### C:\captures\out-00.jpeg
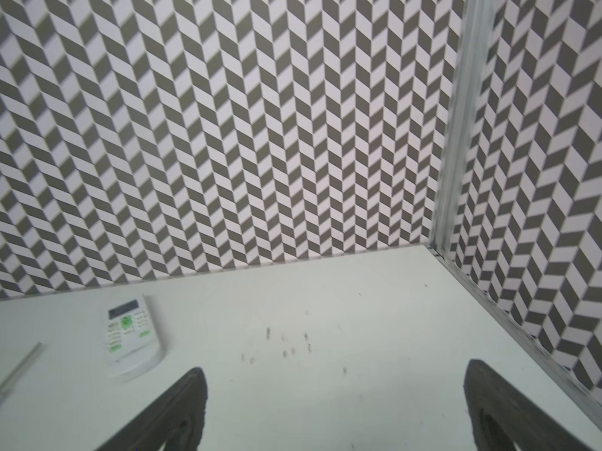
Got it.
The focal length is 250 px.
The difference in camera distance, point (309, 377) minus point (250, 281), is -0.164 m.
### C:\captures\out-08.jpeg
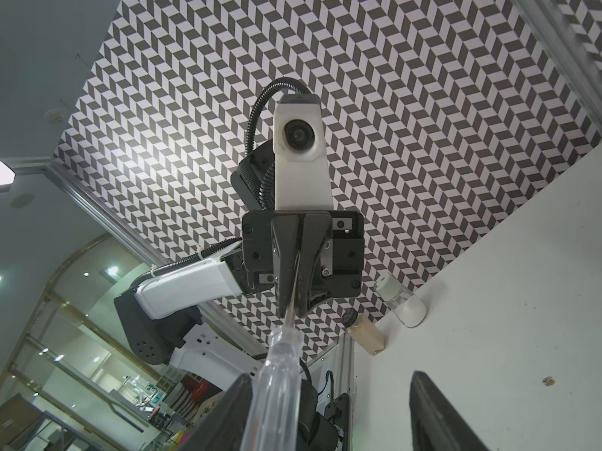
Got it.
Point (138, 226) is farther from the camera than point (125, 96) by 0.102 m.
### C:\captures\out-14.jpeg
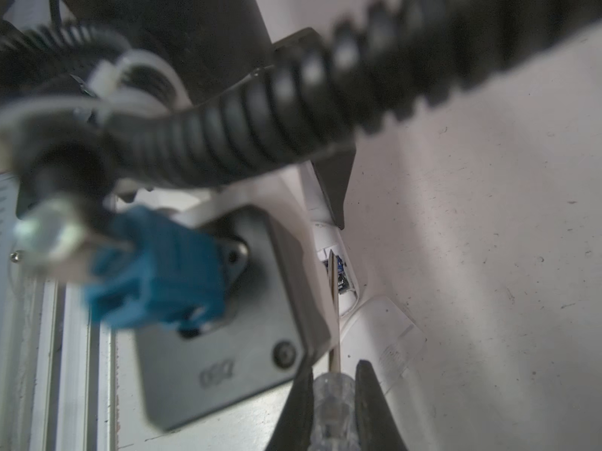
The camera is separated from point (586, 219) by 0.155 m.
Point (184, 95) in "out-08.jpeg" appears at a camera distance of 0.631 m.
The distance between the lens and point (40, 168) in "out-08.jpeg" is 0.729 m.
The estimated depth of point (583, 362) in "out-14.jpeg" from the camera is 0.129 m.
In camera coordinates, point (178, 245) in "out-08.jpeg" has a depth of 0.755 m.
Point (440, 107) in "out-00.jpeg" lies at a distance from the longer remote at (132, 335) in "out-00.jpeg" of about 0.565 m.
